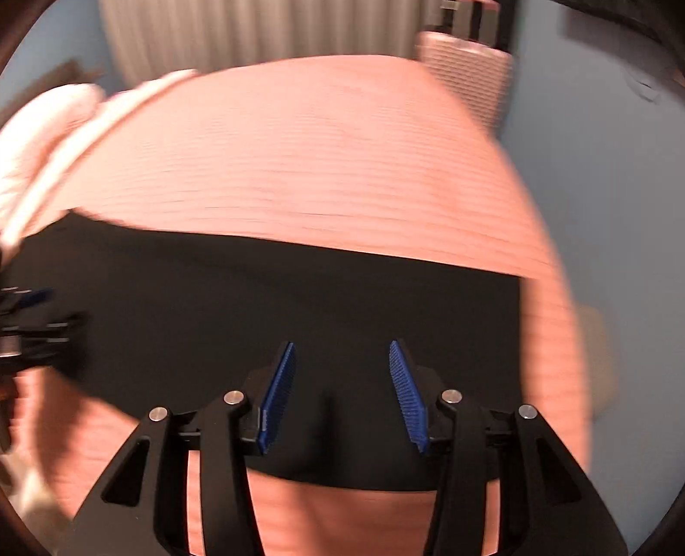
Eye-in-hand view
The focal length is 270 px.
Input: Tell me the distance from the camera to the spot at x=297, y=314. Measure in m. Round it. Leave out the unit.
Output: 0.17
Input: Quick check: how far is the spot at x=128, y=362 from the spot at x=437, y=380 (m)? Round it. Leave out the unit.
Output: 0.21
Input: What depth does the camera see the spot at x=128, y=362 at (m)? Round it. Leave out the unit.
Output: 0.15
